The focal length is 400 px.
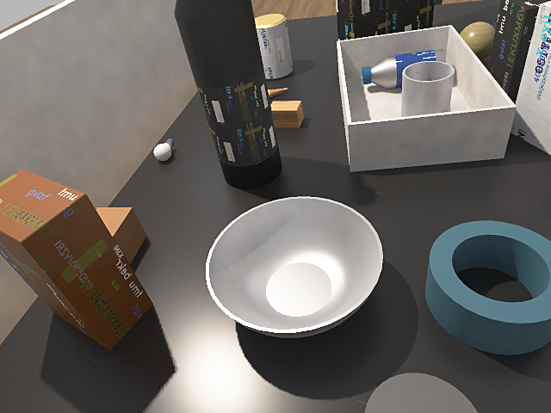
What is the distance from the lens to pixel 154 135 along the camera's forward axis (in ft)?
2.73

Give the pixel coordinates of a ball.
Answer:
(479, 38)

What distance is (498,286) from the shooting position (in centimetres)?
39.0

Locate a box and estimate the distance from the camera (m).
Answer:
(69, 257), 0.342 m

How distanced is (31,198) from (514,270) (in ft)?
1.48

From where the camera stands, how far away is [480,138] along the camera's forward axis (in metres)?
0.51

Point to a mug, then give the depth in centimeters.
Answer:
(426,91), 53.5 centimeters

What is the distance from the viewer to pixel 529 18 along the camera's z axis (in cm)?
55.4

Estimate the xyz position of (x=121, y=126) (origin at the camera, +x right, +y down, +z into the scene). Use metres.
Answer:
(-0.279, -0.145, 0.732)

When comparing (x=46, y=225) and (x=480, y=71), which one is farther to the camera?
(x=480, y=71)

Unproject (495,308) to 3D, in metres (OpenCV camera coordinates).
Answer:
(0.176, 0.082, 0.322)

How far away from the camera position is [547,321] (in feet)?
1.02

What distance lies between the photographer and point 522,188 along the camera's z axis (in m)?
0.48

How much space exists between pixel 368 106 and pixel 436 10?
0.49 m

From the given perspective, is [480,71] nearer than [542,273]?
No

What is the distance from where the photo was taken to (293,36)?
3.331ft

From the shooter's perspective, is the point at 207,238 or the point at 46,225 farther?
the point at 207,238

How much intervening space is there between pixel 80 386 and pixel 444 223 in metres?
0.42

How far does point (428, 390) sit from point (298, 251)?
0.624 ft

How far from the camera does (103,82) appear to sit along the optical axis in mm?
683
